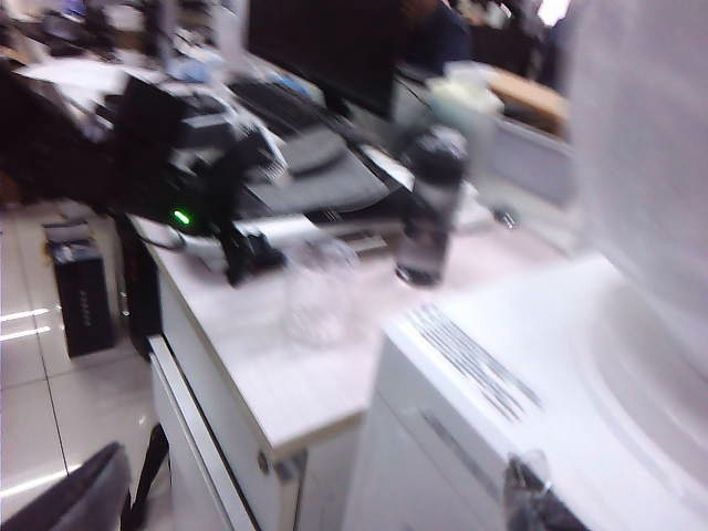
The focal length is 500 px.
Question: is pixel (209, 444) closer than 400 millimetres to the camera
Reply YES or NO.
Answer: NO

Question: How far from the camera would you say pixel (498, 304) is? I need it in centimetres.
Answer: 30.2

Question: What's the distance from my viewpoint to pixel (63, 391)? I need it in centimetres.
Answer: 145.6

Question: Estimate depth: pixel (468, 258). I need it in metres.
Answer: 0.811

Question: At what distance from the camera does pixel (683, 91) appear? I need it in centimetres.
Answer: 16.9

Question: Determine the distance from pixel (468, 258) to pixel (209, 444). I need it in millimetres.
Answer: 471

